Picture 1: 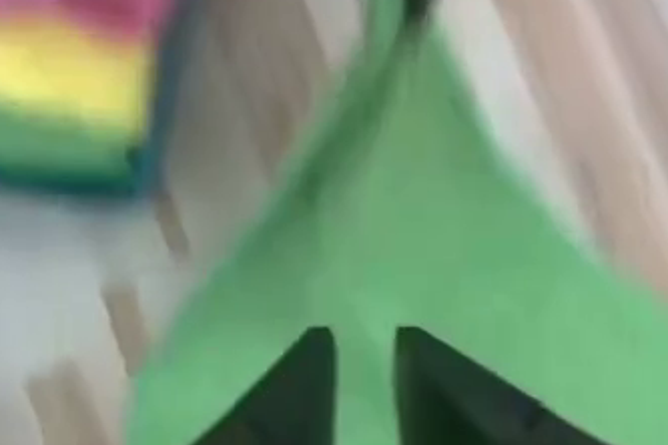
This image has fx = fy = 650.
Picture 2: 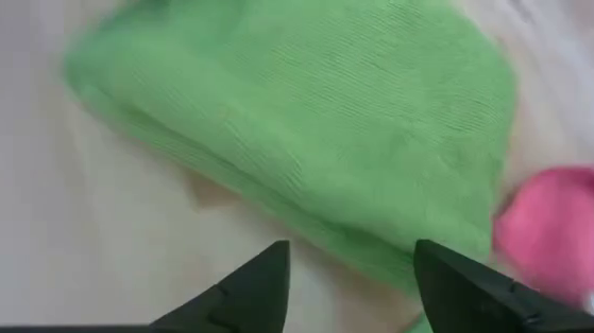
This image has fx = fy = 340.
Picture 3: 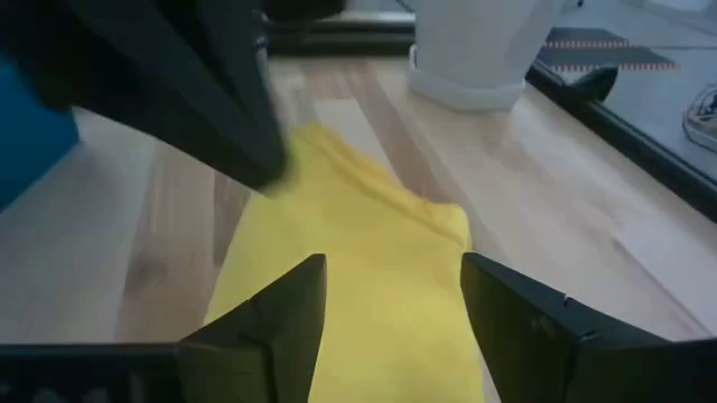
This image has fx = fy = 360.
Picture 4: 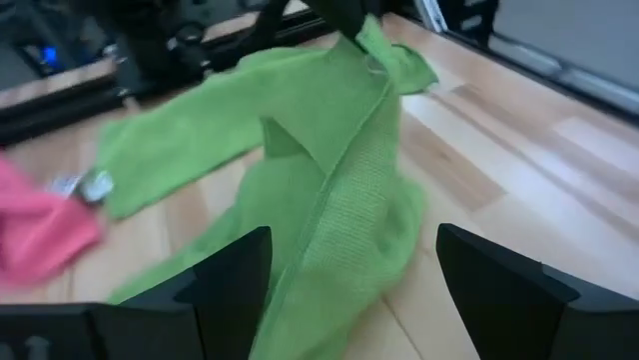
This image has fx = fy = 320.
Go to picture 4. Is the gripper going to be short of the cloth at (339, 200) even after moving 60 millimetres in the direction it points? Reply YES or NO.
NO

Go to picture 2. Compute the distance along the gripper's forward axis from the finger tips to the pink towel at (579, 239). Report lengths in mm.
Approximately 57 millimetres.

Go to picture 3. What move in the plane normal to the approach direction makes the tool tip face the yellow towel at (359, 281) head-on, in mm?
Approximately 12 millimetres left and 54 millimetres down.

